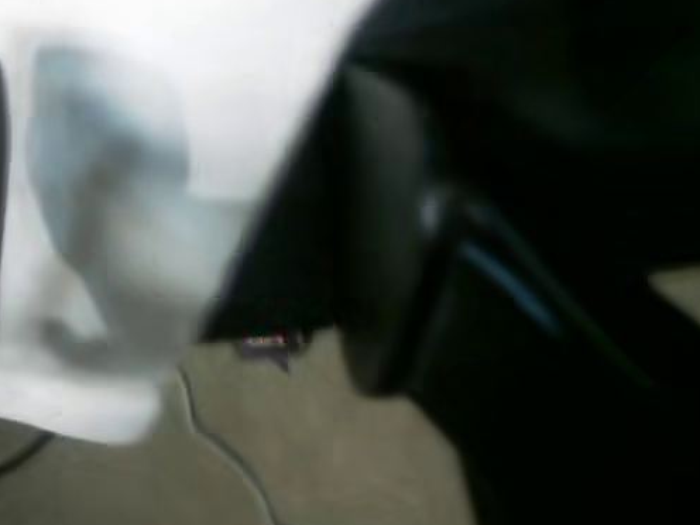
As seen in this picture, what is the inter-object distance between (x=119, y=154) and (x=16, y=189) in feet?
0.074

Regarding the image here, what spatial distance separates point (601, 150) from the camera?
111mm

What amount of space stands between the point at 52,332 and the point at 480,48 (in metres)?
0.093

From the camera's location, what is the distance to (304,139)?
0.115 m

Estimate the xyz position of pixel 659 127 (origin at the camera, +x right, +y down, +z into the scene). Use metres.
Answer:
(0.038, -0.017, 0.109)

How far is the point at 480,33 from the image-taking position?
0.342 ft

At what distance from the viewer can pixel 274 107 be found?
113mm

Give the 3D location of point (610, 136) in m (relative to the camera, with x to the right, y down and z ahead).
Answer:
(0.032, -0.017, 0.110)

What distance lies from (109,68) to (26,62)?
1.5 centimetres

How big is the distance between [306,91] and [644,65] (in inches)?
1.64

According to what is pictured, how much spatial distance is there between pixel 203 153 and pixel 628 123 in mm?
58

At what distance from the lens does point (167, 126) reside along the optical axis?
117 millimetres

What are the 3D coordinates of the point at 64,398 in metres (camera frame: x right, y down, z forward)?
(-0.058, 0.028, 0.153)

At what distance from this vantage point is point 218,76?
0.111 metres

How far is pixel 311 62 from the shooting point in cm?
10.9

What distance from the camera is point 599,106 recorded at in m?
0.108

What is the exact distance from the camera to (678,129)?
0.356 feet
